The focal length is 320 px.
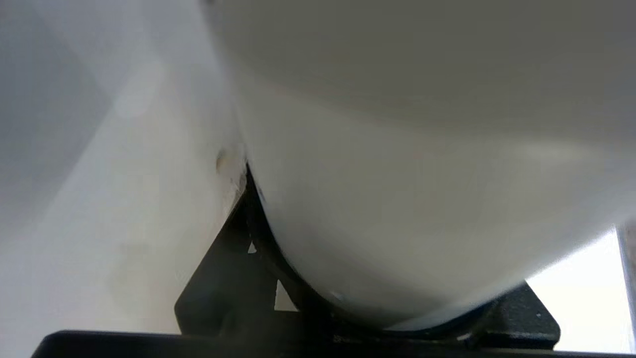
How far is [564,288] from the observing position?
229mm

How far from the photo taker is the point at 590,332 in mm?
219

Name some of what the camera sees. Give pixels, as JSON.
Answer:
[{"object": "white rounded container", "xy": [397, 199]}]

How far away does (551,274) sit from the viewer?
0.767 feet

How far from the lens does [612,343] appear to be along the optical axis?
0.217m

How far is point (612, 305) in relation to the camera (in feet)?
0.737

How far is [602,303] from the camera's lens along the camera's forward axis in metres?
0.225

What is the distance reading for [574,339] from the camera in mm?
218
